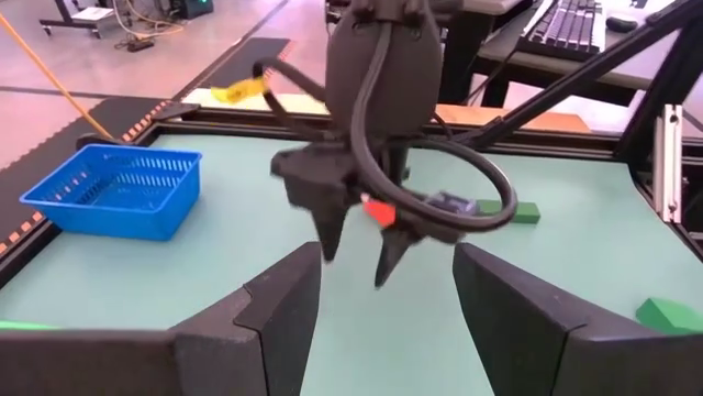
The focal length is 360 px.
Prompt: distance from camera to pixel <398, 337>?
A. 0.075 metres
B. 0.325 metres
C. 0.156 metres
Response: B. 0.325 metres

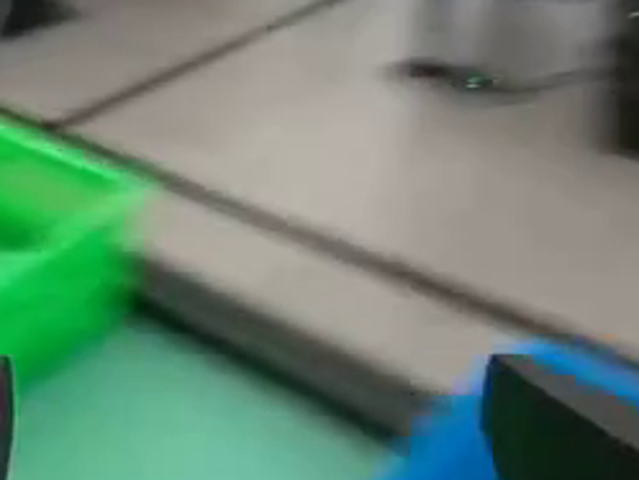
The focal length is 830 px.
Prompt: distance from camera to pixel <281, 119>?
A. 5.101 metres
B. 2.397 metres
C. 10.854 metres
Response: B. 2.397 metres

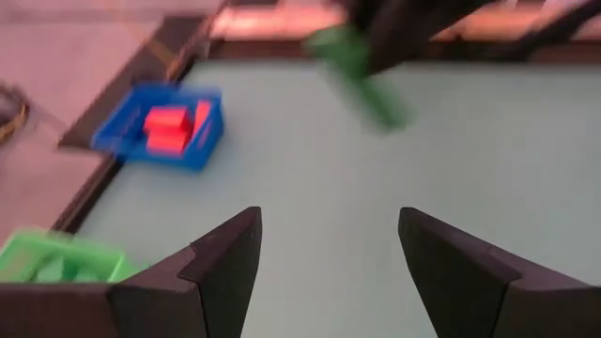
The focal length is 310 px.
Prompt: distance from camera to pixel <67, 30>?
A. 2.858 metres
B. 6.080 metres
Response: A. 2.858 metres

